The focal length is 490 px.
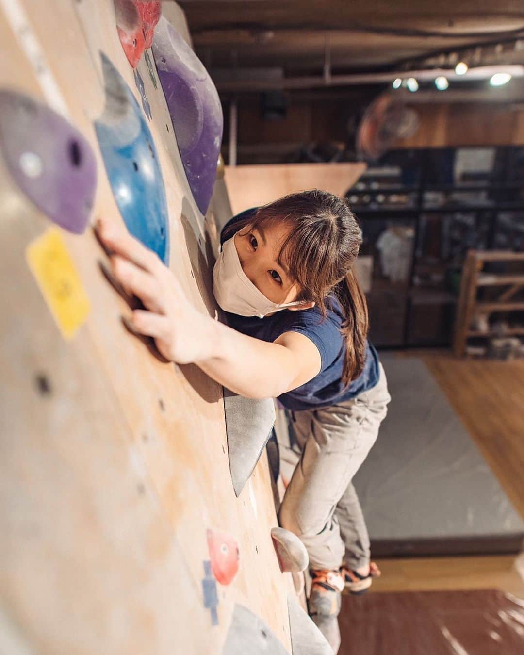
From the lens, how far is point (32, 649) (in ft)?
0.98

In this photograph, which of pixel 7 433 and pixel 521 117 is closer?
pixel 7 433

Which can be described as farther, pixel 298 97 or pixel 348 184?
pixel 298 97

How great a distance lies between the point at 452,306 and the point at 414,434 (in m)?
2.12

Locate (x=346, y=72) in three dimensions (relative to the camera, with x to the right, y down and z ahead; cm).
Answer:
(68, -206, 397)

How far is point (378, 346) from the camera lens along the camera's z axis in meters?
4.56

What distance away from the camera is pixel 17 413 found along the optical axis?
0.99ft

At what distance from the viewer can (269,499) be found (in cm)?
104

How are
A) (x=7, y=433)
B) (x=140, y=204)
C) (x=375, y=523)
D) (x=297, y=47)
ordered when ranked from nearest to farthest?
(x=7, y=433) < (x=140, y=204) < (x=375, y=523) < (x=297, y=47)

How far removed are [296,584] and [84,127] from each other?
989 millimetres

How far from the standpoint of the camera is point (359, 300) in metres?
0.96

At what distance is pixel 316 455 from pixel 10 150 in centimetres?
102

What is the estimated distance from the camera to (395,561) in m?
2.20

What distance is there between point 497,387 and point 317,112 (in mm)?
2626

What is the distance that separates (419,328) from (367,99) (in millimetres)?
2044

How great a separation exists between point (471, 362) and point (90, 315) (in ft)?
14.1

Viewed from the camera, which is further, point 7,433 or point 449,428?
point 449,428

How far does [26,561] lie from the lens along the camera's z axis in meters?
0.30

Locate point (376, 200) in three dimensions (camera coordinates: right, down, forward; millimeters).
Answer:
(976, -1083, 4199)

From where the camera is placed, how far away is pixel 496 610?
182 centimetres

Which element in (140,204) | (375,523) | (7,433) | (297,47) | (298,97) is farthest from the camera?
(298,97)

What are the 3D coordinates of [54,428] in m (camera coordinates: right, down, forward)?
(-0.14, 0.07, 0.32)

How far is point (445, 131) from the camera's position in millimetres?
4109
